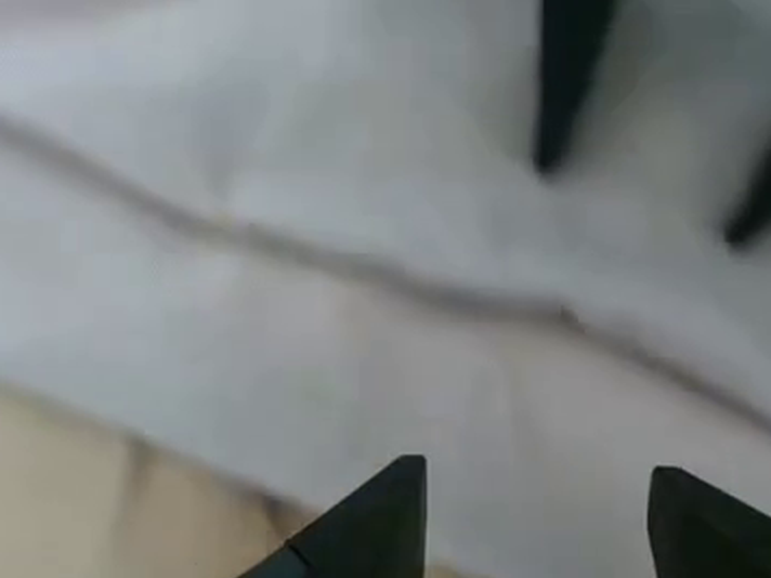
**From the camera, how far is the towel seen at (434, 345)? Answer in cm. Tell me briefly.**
14 centimeters or so.

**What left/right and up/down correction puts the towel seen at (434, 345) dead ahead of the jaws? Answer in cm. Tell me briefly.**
Jog 2 centimeters to the left and 1 centimeter up.

